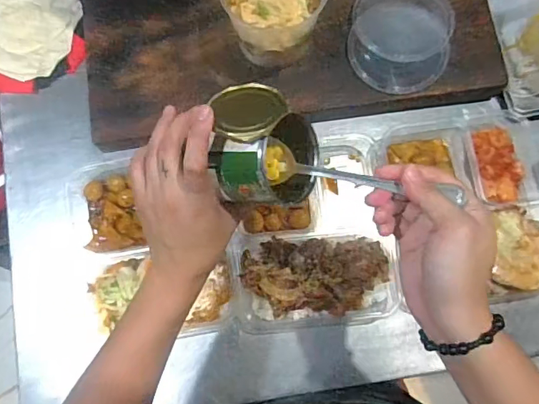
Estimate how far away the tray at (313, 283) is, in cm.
55.4
